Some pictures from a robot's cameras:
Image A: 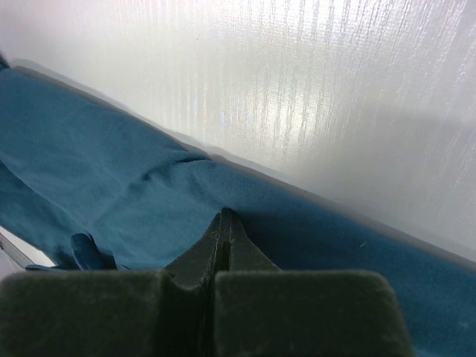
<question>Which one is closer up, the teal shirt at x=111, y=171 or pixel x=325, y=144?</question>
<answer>pixel x=325, y=144</answer>
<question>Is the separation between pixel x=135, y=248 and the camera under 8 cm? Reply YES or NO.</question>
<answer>NO</answer>
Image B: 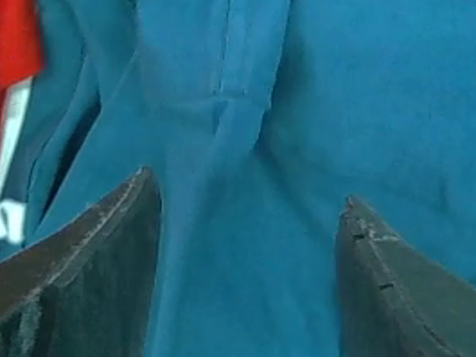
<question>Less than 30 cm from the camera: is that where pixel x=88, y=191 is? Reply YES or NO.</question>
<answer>YES</answer>
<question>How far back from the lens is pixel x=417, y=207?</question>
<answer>roughly 24.2 cm</answer>
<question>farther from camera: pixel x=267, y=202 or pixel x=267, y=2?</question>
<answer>pixel x=267, y=202</answer>
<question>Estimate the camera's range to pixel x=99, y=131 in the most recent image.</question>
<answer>roughly 23.6 cm</answer>
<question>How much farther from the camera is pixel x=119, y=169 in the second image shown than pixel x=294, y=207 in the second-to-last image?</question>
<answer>11.4 cm</answer>
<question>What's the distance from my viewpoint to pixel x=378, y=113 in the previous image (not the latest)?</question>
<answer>roughly 9.0 cm</answer>
